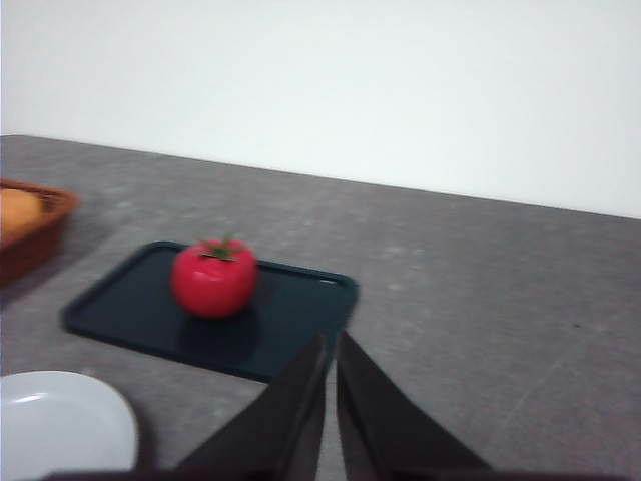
**Question:** Is the distance from the camera to the point at (373, 351) greater than the distance to the point at (563, 450)?
**Answer:** Yes.

**Question:** The point at (333, 64) from the point at (373, 351), distance? (Unit: centimetres)
**Answer:** 45.4 cm.

**Question:** Is the point at (333, 64) nearer to the point the photo was taken from than the point at (382, 367)?
**Answer:** No.

